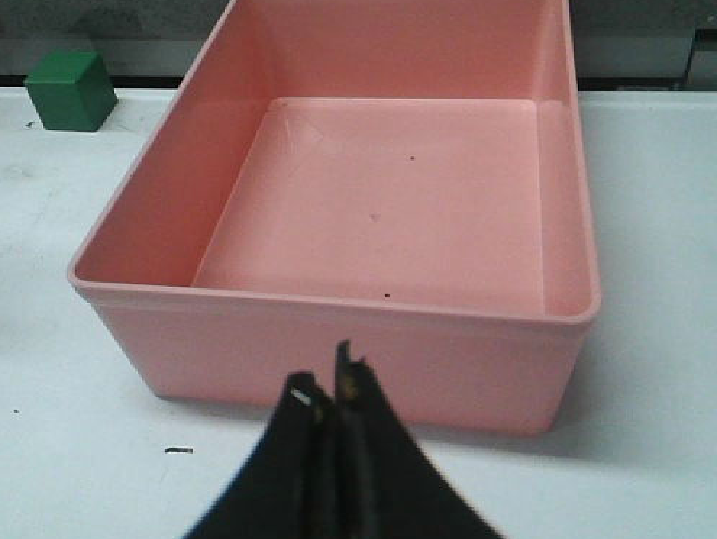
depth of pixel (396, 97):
58.4 centimeters
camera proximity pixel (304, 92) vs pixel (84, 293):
pixel (84, 293)
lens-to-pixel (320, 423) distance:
9.6 centimeters
